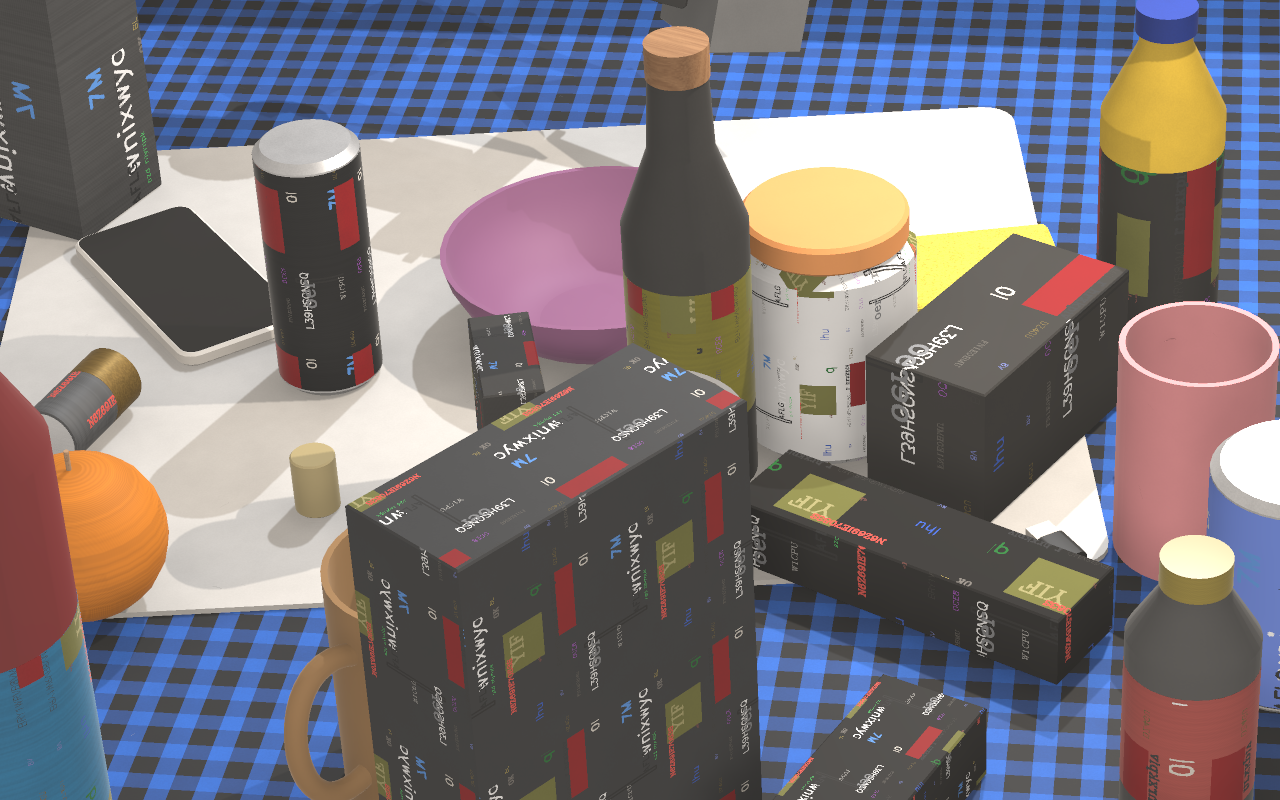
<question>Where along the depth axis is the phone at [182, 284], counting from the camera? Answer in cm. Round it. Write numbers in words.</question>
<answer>one hundred eighty-six centimetres</answer>
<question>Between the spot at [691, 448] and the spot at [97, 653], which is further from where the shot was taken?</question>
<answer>the spot at [97, 653]</answer>
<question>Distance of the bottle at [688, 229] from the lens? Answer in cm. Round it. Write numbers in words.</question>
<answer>one hundred sixty centimetres</answer>
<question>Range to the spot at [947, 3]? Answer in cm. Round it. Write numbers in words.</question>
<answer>two hundred ten centimetres</answer>
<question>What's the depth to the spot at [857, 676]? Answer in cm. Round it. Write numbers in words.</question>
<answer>one hundred fifty-seven centimetres</answer>
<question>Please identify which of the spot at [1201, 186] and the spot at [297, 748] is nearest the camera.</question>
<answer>the spot at [297, 748]</answer>
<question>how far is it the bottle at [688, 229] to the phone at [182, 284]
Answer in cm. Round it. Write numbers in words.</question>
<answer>thirty-seven centimetres</answer>
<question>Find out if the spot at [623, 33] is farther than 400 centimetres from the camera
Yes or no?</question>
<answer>no</answer>
